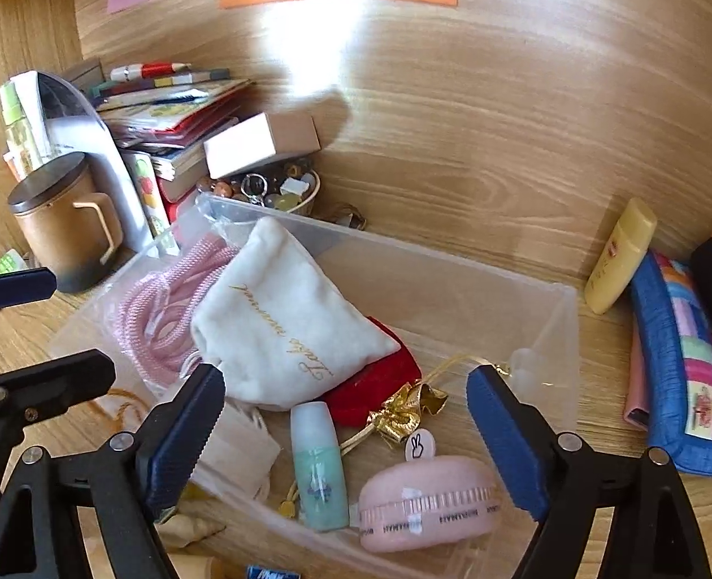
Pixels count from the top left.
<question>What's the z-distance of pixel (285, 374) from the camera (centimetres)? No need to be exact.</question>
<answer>17 cm</answer>
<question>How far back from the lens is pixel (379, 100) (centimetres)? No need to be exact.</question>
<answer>26 cm</answer>
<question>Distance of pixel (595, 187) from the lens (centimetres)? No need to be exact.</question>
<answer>23 cm</answer>
